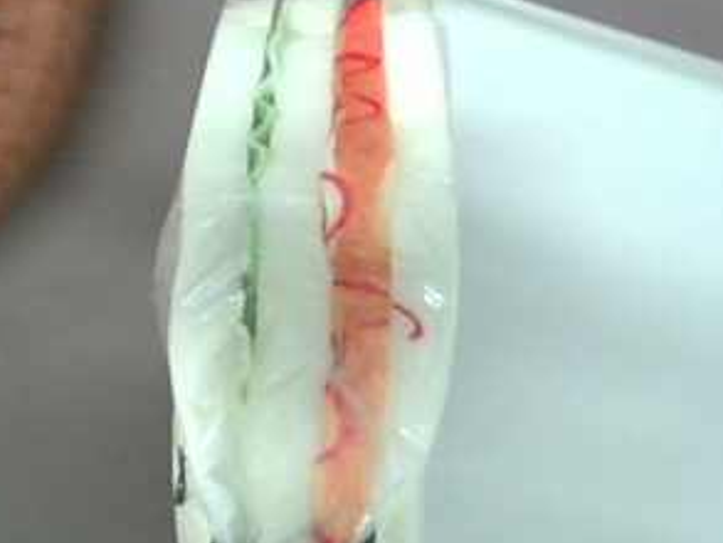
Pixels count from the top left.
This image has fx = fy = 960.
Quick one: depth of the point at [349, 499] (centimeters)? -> 14.3
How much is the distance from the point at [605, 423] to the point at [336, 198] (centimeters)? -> 28.1
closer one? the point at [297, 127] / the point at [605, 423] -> point at [297, 127]
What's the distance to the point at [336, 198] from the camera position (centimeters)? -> 16.6
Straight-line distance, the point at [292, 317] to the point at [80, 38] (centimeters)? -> 24.3
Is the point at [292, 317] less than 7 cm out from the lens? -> No
